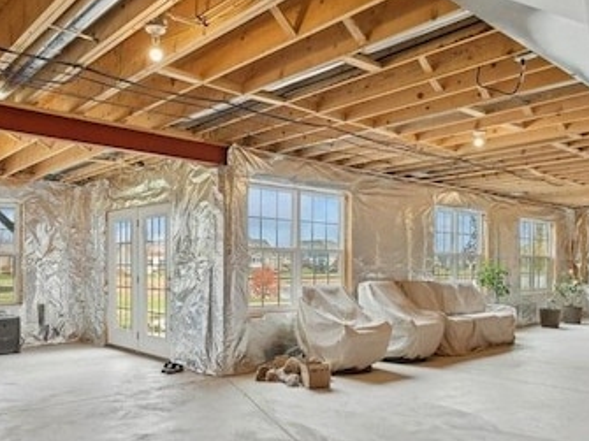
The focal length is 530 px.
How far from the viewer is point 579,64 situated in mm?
2670

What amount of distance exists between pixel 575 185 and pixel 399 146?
4246mm

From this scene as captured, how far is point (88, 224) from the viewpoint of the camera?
779 centimetres

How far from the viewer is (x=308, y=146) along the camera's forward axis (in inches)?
232

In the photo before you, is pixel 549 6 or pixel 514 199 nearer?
pixel 549 6

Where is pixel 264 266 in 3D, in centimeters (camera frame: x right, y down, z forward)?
(-36, 55, 617)

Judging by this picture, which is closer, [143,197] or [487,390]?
[487,390]

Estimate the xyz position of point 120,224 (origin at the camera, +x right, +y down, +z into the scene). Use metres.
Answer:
(-2.43, 0.06, 7.27)

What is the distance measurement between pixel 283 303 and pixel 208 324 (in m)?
1.11

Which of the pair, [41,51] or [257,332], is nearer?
[41,51]

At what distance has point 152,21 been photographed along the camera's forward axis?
2.99 meters

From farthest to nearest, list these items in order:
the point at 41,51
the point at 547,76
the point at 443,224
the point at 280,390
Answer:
the point at 443,224 → the point at 280,390 → the point at 547,76 → the point at 41,51

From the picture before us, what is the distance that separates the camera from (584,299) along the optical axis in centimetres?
1118

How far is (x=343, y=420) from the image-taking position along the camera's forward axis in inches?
151

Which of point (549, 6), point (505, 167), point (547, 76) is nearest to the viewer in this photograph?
point (549, 6)

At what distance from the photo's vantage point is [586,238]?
11605 mm

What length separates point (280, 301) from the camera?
6.27 meters

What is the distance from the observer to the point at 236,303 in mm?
5519

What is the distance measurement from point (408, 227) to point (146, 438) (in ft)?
17.3

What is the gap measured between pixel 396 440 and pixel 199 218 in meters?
3.28

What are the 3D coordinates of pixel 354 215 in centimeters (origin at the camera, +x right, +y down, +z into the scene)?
(77, -5, 705)

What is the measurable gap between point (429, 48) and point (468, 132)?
2411 millimetres

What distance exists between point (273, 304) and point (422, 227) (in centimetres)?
294
